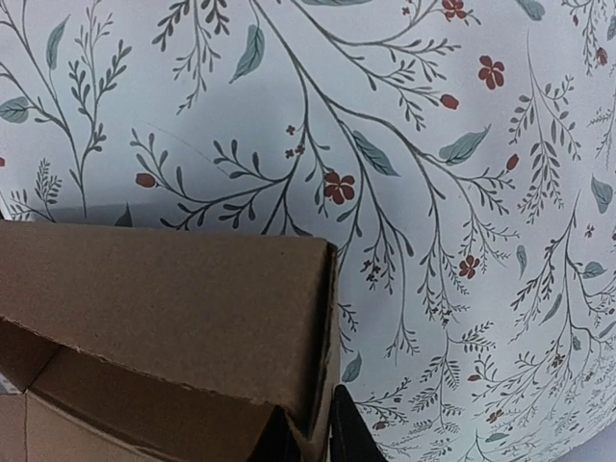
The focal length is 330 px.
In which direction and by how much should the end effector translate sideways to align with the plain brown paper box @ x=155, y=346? Left 3.2 cm.
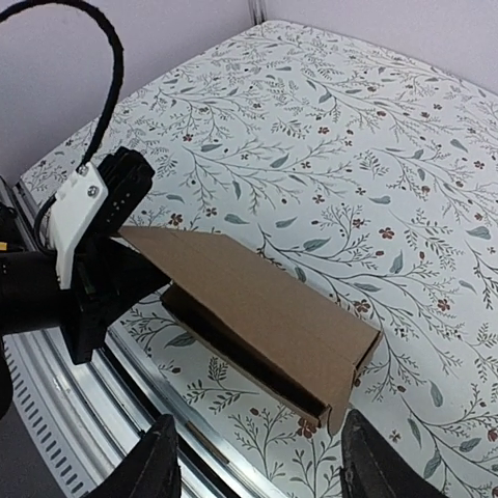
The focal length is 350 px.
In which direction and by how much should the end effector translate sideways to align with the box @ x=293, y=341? Right 2.1 cm.
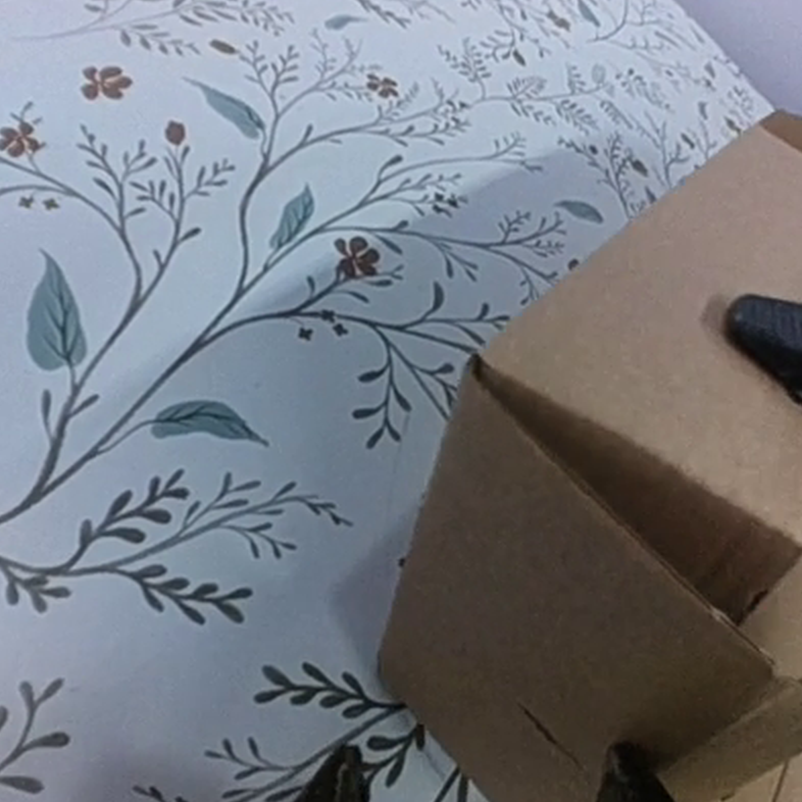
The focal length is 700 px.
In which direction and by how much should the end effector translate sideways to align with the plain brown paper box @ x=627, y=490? Right 1.7 cm.
